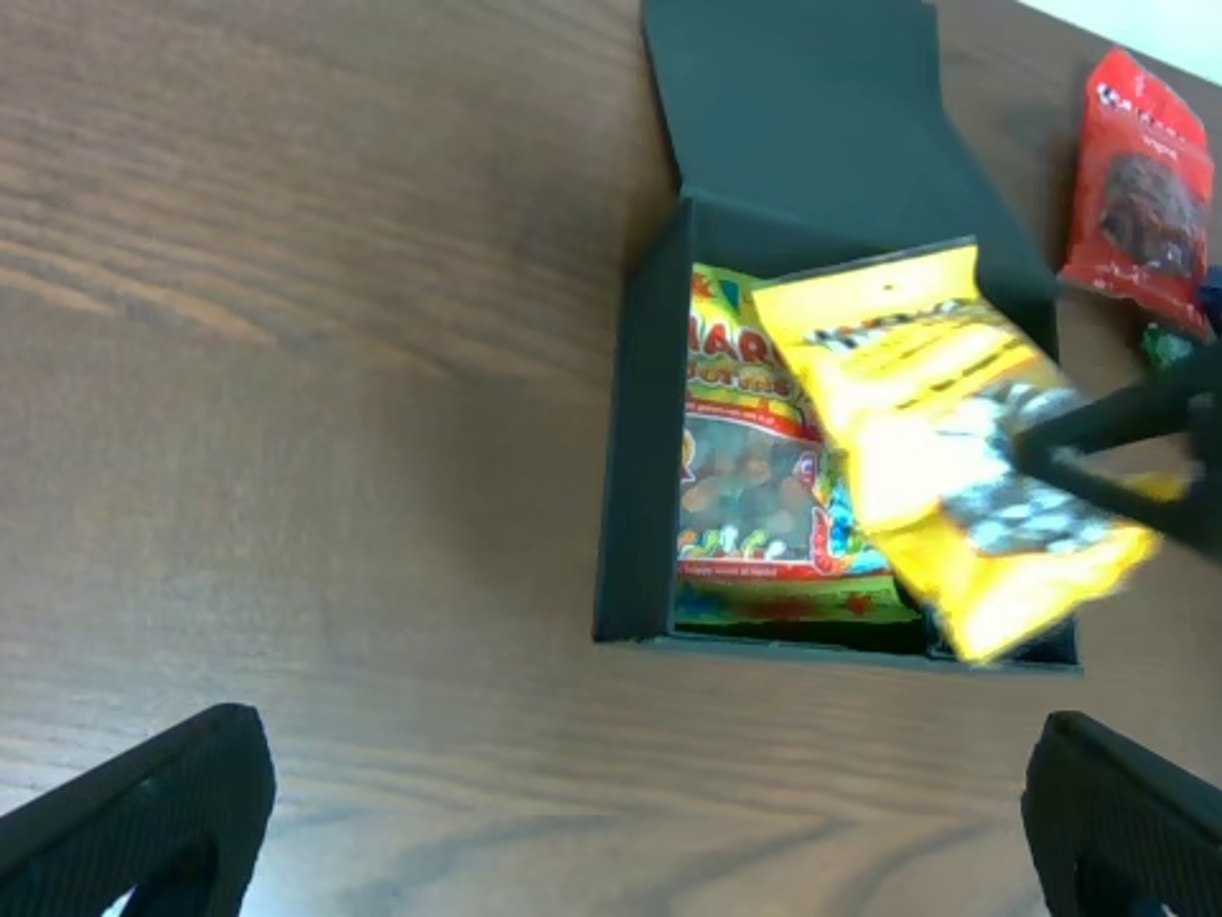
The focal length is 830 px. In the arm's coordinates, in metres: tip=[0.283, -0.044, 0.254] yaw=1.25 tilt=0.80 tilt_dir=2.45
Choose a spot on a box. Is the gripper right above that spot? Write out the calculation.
Box: at (826, 166)
Going straight down, the gripper lands at: (408, 704)
Gap right in the image ≈ 0.167 m
Gap up in the image ≈ 0.253 m
Image right, in the arm's axes = (cos(yaw), sin(yaw)) = (cos(1.25), sin(1.25)) = (0.315, 0.949)
Image up, in the arm's axes = (-sin(yaw), cos(yaw)) = (-0.949, 0.315)
Move = gap right × image right + gap up × image up = 0.167 × (0.315, 0.949) + 0.253 × (-0.949, 0.315) = (-0.187, 0.238) m
Goal = tip + move = (0.283, -0.044) + (-0.187, 0.238) = (0.096, 0.194) m
Distance to move = √((-0.187)² + 0.238²) = 0.303 m
Lined up (within 0.02 m)? 0.303 ≥ 0.02, so no
